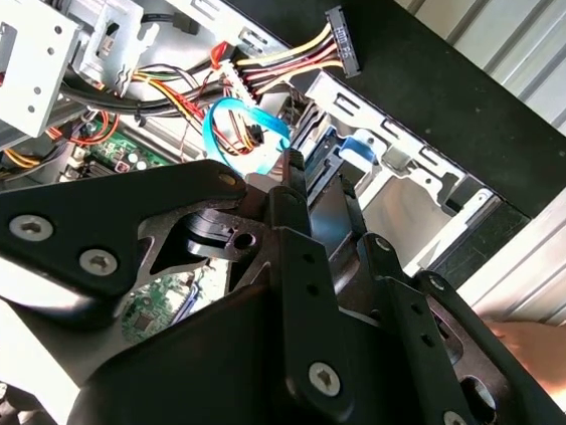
Q1. Estimate depth: pixel [59, 199]. Measure in centimeters. Format: JSON
A1. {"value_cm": 7.8}

Q2. Estimate depth: pixel [526, 418]. Measure in centimeters. Format: JSON
A2. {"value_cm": 8.3}

Q3. Estimate depth: pixel [128, 233]. Measure in centimeters. Format: JSON
A3. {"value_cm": 7.9}

Q4. Estimate depth: pixel [54, 298]. Measure in centimeters. Format: JSON
A4. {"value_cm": 6.6}

Q5. Estimate depth: pixel [25, 142]. Measure in centimeters. Format: JSON
A5. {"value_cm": 35.7}

